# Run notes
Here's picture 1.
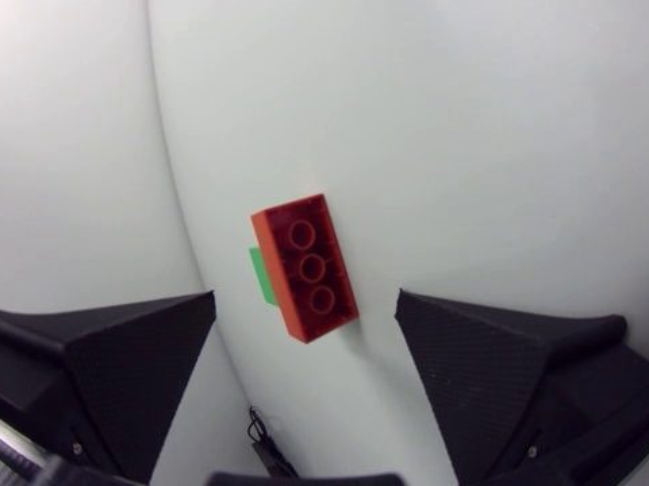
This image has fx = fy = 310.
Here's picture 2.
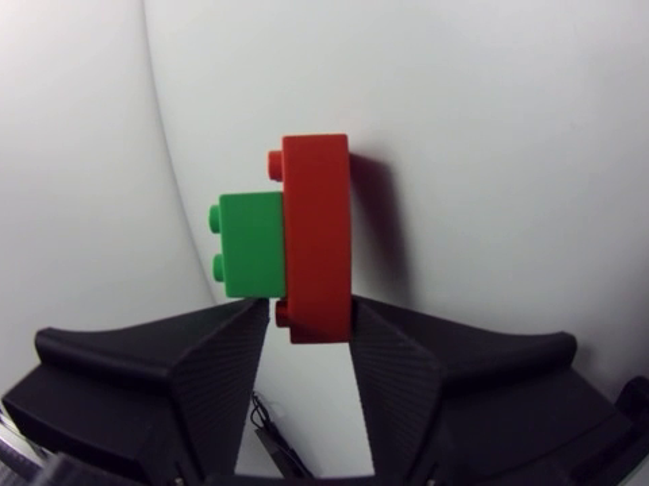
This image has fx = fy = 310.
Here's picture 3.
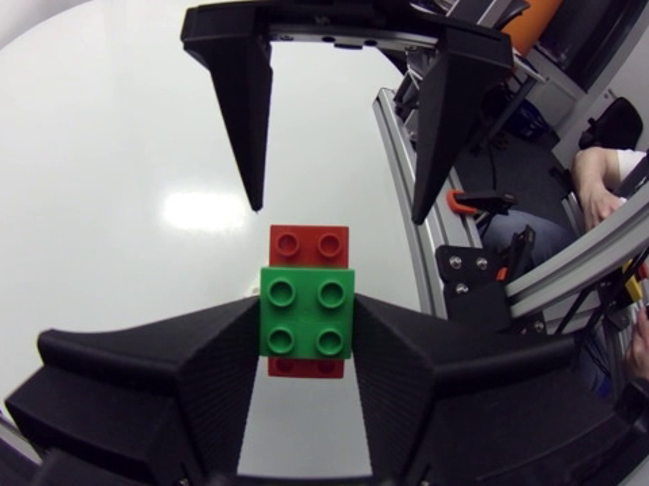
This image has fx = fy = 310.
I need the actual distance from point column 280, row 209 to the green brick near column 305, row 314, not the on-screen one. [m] 0.217 meters.
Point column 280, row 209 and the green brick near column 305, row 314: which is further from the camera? Point column 280, row 209.
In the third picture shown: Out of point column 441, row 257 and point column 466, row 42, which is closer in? Point column 466, row 42.
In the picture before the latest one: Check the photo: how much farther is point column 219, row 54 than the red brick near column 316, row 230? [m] 0.072 meters.
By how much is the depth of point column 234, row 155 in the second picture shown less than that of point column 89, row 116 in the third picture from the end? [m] 0.278 meters.
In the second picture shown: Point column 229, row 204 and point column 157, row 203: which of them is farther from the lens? Point column 157, row 203.
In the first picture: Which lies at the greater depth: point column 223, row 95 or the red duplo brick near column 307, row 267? Point column 223, row 95.
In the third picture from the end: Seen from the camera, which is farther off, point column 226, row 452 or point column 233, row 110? Point column 226, row 452.
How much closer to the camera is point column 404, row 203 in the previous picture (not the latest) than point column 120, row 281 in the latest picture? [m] 0.133 meters.
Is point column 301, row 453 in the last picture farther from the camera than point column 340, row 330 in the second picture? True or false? True.
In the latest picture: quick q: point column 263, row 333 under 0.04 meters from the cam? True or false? False.
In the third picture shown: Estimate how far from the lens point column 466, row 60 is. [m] 0.100 meters.
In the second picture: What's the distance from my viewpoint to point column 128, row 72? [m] 0.504 meters.
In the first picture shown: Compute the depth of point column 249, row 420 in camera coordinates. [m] 0.787 meters.
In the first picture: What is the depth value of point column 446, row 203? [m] 0.090 meters.
